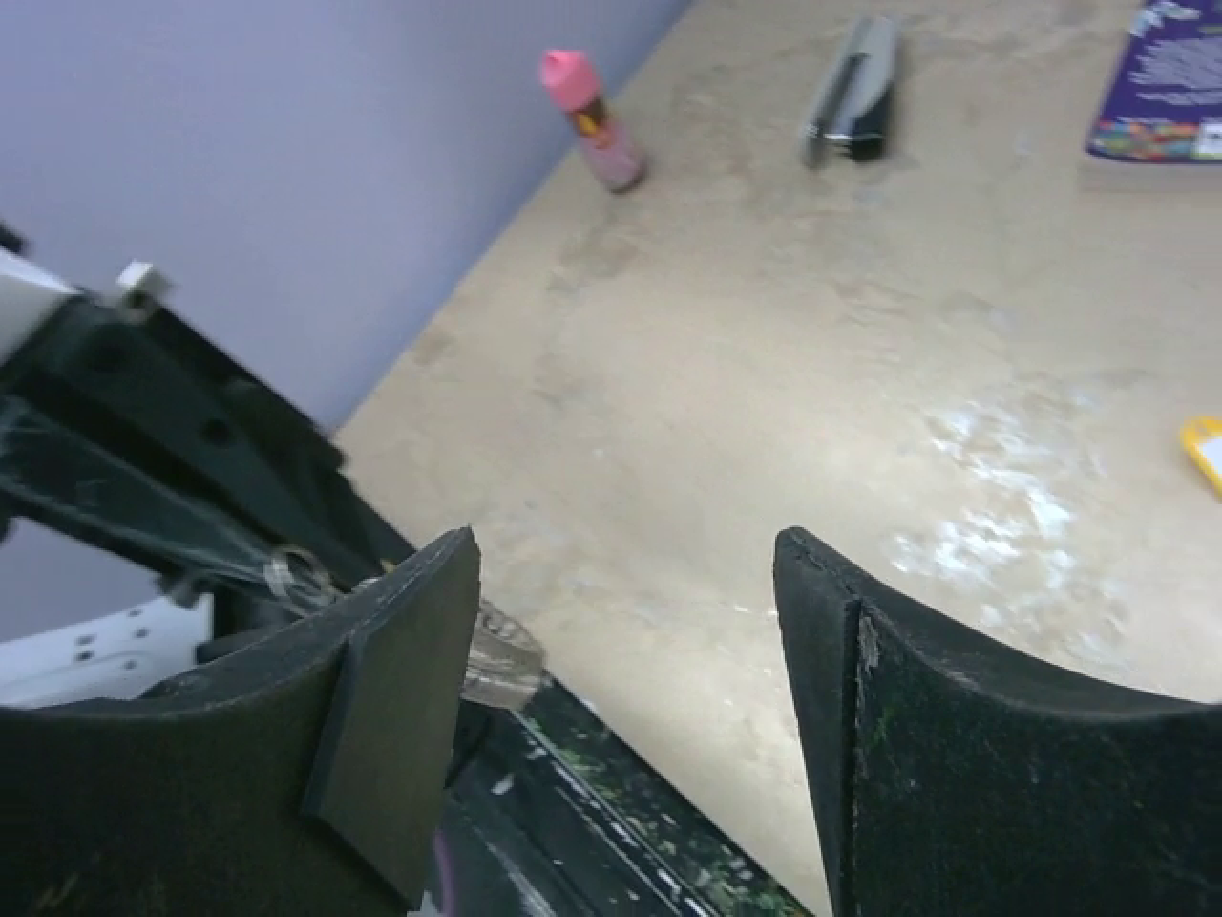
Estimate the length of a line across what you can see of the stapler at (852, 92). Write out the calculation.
Actual size ≈ 5.7 cm
Endpoints: (820, 89), (892, 97)
Size in pixels = √((892 − 820)² + (97 − 89)²) = 72 px
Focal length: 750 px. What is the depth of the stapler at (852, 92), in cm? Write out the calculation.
Distance = focal length × actual size / size in pixels = 750 × 5.7 / 72 = 59.4 cm
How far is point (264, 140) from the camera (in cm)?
61.1
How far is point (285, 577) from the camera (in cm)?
21.6
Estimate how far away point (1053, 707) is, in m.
0.061
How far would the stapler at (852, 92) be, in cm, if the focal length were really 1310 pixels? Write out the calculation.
Distance = focal length × actual size / size in pixels = 1310 × 5.7 / 72 = 103.7 cm
